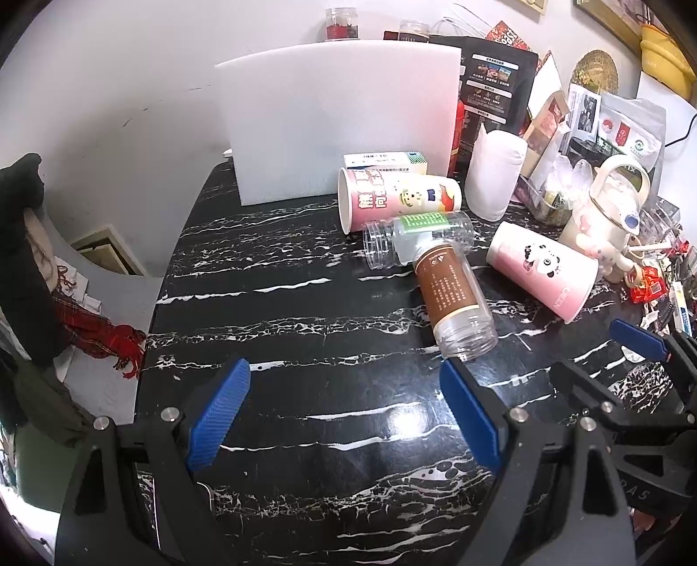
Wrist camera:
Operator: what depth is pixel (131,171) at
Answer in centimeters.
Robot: Around 51.2 centimeters.
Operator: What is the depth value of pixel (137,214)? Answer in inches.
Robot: 24.3 inches, roughly.
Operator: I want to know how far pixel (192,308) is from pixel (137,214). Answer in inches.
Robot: Approximately 23.0 inches.
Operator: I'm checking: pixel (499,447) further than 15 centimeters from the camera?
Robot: no
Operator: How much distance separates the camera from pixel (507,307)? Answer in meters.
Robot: Around 0.293 meters.
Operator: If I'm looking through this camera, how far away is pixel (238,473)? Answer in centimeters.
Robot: About 19.3 centimeters.
